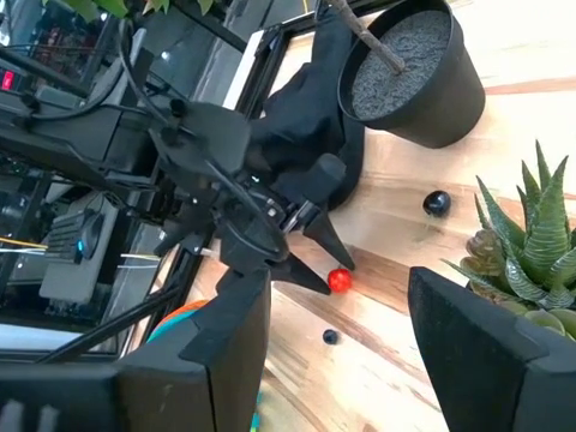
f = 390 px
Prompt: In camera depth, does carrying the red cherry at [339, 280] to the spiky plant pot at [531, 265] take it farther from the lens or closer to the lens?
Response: closer

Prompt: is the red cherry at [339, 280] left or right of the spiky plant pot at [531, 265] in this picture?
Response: left

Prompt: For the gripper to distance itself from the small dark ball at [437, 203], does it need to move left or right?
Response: left

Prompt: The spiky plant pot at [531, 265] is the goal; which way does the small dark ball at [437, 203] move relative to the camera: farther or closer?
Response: closer

